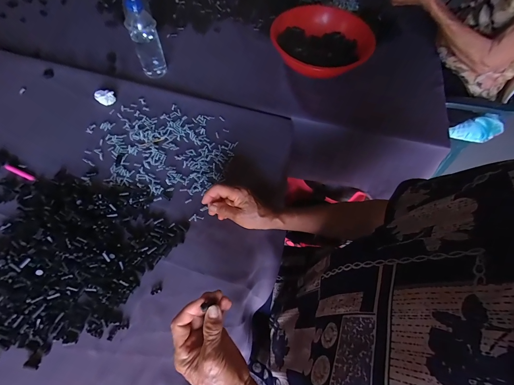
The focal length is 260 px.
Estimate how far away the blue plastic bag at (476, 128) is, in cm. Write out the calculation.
Endpoints: (450, 138), (502, 121)
Physical span ~ 16.3 cm
Apparent span = sqrt((502 - 450)**2 + (138 - 121)**2) = 55 px
Depth = focal length * physical span / apparent span = 260 * 16.3 / 55 = 77.1 cm
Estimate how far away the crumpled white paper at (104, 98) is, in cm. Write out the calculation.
Endpoints: (93, 97), (116, 97)
Physical span ~ 5.1 cm
Apparent span = 116 - 93 = 23 px
Depth = focal length * physical span / apparent span = 260 * 5.1 / 23 = 57.7 cm
